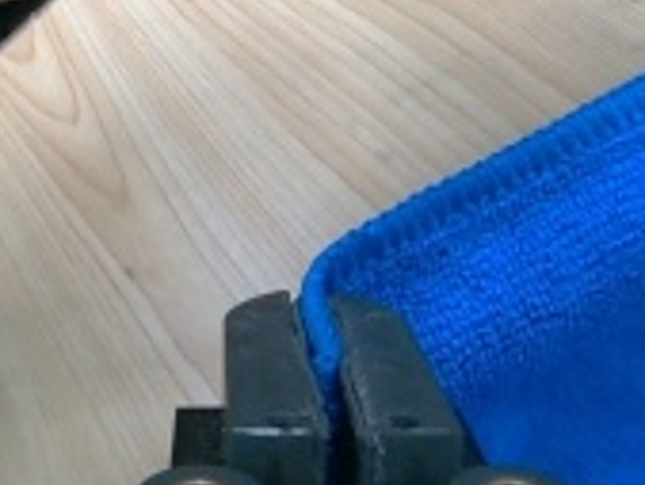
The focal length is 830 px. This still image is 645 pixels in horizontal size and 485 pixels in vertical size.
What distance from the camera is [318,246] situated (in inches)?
8.74

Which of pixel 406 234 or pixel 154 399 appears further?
pixel 154 399

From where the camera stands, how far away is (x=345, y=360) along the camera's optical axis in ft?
0.304

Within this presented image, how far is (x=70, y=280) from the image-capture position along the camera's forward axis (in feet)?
0.703

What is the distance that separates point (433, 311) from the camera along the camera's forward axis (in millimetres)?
135

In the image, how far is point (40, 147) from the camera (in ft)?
0.821

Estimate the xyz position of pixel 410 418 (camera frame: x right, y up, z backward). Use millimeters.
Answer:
(8, -17, -78)

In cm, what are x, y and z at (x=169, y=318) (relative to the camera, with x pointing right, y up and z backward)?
(-3.9, -1.9, -20.6)

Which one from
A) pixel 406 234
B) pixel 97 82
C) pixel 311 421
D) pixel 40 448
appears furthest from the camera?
pixel 97 82

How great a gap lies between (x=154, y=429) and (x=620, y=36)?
196mm

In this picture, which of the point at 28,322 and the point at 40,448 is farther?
the point at 28,322

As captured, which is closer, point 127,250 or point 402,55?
point 127,250

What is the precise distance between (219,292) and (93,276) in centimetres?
3.4

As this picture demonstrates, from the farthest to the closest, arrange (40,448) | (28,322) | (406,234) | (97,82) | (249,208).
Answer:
(97,82)
(249,208)
(28,322)
(40,448)
(406,234)

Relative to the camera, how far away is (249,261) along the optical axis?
0.717 ft

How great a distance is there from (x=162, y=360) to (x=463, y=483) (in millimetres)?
135

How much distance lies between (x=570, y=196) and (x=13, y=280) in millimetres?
142

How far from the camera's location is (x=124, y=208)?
232 mm

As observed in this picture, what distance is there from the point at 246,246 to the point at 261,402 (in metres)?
0.143

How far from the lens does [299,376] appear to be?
3.41 inches

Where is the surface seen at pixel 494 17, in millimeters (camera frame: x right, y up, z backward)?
(56, 74, -290)

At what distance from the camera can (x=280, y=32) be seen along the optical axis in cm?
28.7
